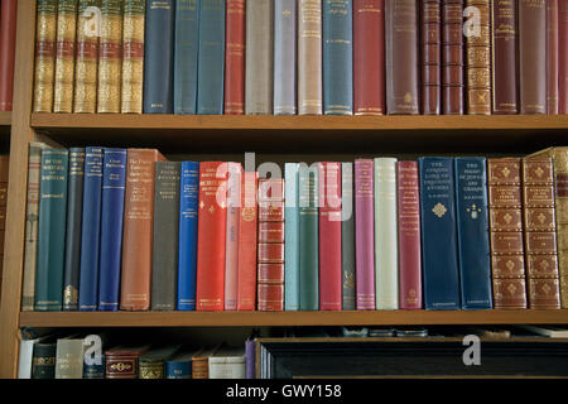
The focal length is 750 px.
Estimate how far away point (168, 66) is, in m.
0.96
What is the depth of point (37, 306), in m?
0.93
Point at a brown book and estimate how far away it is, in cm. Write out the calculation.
Position in the image: (138, 229)
Edges: (134, 309), (143, 149)
Span in pixels = √((143 − 134)² + (309 − 149)²) = 160 px
True span ≈ 20.2 cm
Depth = focal length × true span ÷ span in pixels = 750 × 20.2 ÷ 160 = 94.7 cm
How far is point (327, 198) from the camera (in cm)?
94.8
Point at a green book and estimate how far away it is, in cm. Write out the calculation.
Position in the image: (52, 230)
Edges: (48, 311), (54, 149)
Span in pixels = √((54 − 48)² + (311 − 149)²) = 162 px
True span ≈ 20.2 cm
Depth = focal length × true span ÷ span in pixels = 750 × 20.2 ÷ 162 = 93.5 cm
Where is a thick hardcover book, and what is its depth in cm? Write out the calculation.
Position in the image: (73, 229)
Edges: (70, 309), (77, 148)
Span in pixels = √((77 − 70)² + (309 − 148)²) = 161 px
True span ≈ 20.2 cm
Depth = focal length × true span ÷ span in pixels = 750 × 20.2 ÷ 161 = 94.1 cm
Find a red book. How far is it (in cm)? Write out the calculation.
Position in the image: (211, 236)
Edges: (210, 311), (213, 162)
Span in pixels = √((213 − 210)² + (311 − 162)²) = 149 px
True span ≈ 18.8 cm
Depth = focal length × true span ÷ span in pixels = 750 × 18.8 ÷ 149 = 94.6 cm
